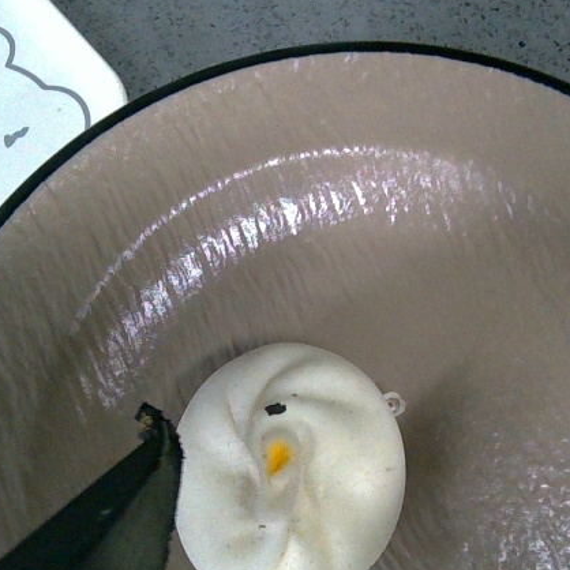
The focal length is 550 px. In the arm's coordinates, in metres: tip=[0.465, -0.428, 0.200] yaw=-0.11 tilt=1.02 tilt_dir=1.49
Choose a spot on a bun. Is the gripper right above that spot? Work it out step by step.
Bun: pixel (292, 495)
Spot straight below the gripper: (373, 474)
Error right in the picture ≈ -0.018 m
Error up in the picture ≈ -0.005 m
Picture right, in the arm's axes = (cos(yaw), sin(yaw)) = (cos(-0.11), sin(-0.11)) = (0.994, -0.110)
Picture up, in the arm's axes = (-sin(yaw), cos(yaw)) = (0.110, 0.994)
Move = error right × picture right + error up × picture up = -0.018 × (0.994, -0.110) + (-0.005) × (0.110, 0.994) = (-0.018, -0.003) m
New position = tip + move = (0.465, -0.428) + (-0.018, -0.003) = (0.447, -0.431) m
Length of the move = √((-0.018)² + (-0.003)²) = 0.018 m
Lined up (within 0.02 m)? 0.018 < 0.02, so yes
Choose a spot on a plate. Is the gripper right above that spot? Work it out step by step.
Plate: pixel (439, 240)
Spot straight below the gripper: (373, 474)
Error right in the picture ≈ 0.021 m
Error up in the picture ≈ 0.070 m
Picture right, in the arm's axes = (cos(yaw), sin(yaw)) = (cos(-0.11), sin(-0.11)) = (0.994, -0.110)
Picture up, in the arm's axes = (-sin(yaw), cos(yaw)) = (0.110, 0.994)
Move = error right × picture right + error up × picture up = 0.021 × (0.994, -0.110) + 0.070 × (0.110, 0.994) = (0.029, 0.067) m
New position = tip + move = (0.465, -0.428) + (0.029, 0.067) = (0.494, -0.361) m
Length of the move = √(0.029² + 0.067²) = 0.073 m
Lined up (within 0.02 m)? 0.073 ≥ 0.02, so no
